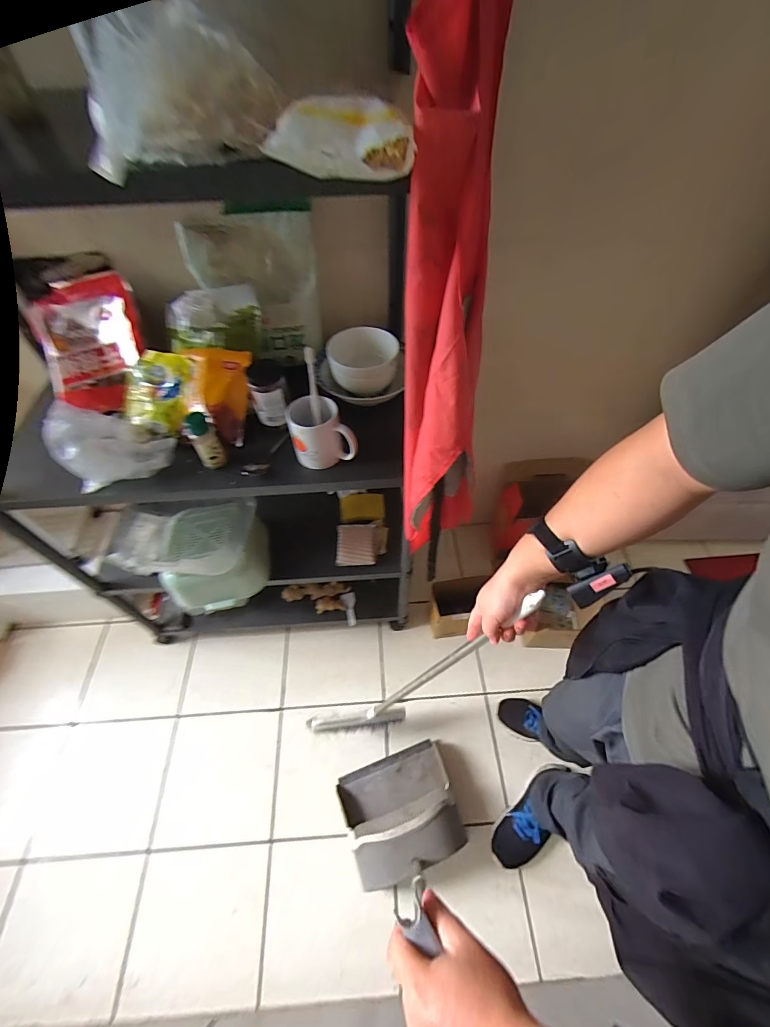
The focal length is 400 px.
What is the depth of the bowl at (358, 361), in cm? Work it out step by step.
Edge pixels: (325, 352), (399, 352)
Actual size ~ 14.9 cm
Size in pixels = 399 - 325 = 74 px
Depth = focal length * actual size / size in pixels = 400 * 14.9 / 74 = 80.5 cm
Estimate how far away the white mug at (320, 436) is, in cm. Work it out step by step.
Edge pixels: (305, 396), (329, 468)
Actual size ~ 13.4 cm
Size in pixels = sqrt((329 - 305)**2 + (468 - 396)**2) = 76 px
Depth = focal length * actual size / size in pixels = 400 * 13.4 / 76 = 70.5 cm
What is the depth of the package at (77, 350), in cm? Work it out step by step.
Edge pixels: (102, 270), (102, 413)
Actual size ~ 26.8 cm
Size in pixels = 413 - 270 = 143 px
Depth = focal length * actual size / size in pixels = 400 * 26.8 / 143 = 75.0 cm
